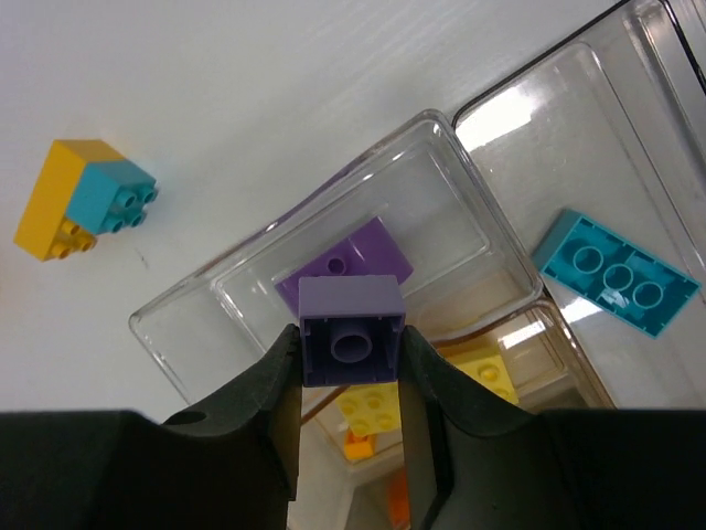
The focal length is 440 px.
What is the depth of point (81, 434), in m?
0.033
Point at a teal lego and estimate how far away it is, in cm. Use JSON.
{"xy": [607, 269], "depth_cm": 19.5}
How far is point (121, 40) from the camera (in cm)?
21.9
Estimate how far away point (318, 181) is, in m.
0.226
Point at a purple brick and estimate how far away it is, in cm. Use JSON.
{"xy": [351, 315], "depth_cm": 13.3}
